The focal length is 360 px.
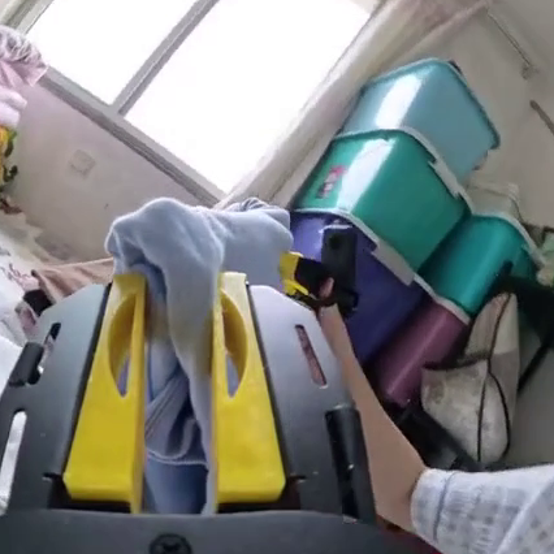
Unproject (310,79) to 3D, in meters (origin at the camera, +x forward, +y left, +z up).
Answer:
(1.686, -0.206, 0.967)

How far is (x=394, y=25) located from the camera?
140.9cm

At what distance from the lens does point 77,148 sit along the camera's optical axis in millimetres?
1319

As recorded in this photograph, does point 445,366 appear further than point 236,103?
No

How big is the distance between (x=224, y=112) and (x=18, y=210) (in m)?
1.05

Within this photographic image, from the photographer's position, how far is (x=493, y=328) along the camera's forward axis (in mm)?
958

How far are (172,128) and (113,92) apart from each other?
338 millimetres

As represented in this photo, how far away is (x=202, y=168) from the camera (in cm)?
164.5

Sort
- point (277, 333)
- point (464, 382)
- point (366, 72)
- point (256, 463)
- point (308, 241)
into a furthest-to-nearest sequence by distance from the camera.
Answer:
point (366, 72) > point (308, 241) > point (464, 382) > point (277, 333) > point (256, 463)

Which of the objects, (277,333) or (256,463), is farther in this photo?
(277,333)

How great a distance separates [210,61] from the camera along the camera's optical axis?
5.060 ft

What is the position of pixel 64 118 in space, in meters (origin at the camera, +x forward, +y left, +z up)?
(1.271, 0.870, 0.682)

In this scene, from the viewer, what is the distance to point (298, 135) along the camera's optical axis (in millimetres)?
1379

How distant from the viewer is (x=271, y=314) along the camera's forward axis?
105 millimetres

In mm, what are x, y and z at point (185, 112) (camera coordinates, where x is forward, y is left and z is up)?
(1571, 402, 775)

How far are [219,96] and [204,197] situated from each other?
51.0 cm

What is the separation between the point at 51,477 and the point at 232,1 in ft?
6.58

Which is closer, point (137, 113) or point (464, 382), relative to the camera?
point (464, 382)

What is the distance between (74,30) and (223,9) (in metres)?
0.74

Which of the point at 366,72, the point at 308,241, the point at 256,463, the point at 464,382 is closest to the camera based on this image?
the point at 256,463

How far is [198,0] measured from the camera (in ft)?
4.72

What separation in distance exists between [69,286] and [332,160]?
1019 millimetres

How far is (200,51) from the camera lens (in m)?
1.52
